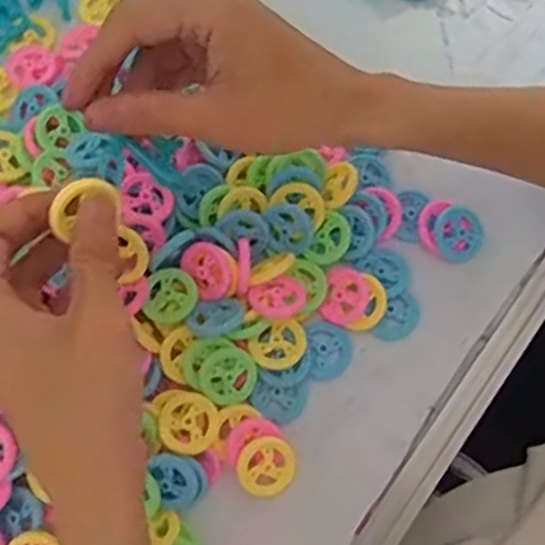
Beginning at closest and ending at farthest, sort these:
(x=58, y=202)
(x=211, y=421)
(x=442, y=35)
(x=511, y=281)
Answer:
1. (x=58, y=202)
2. (x=211, y=421)
3. (x=511, y=281)
4. (x=442, y=35)

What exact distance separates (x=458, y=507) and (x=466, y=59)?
0.872 feet

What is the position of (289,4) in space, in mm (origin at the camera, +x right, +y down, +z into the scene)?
(10, -170, 455)

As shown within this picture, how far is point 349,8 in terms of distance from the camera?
45.0 centimetres

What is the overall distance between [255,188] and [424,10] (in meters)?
0.164

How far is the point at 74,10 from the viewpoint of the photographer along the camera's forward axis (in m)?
0.442

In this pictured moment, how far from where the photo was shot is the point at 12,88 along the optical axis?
423 mm

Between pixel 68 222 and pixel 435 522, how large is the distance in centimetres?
27.4

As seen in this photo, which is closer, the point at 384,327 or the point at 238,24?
the point at 238,24

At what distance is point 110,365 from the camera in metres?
0.272

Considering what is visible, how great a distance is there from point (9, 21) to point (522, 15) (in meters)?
0.316

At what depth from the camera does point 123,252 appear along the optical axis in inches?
14.12

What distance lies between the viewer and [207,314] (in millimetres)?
373

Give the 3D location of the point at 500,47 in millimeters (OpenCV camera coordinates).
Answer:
(140, -138, 446)

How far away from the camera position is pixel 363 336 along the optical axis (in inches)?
15.35

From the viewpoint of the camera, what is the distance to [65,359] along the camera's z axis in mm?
267

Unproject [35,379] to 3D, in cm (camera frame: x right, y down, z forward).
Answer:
(-8.8, 3.9, 26.4)

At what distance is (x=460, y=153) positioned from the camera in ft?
1.167

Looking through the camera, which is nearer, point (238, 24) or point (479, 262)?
point (238, 24)

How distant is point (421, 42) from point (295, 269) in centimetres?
16.8

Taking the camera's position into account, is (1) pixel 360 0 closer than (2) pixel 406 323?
No

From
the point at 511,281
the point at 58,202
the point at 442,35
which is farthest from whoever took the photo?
the point at 442,35

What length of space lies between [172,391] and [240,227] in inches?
3.66
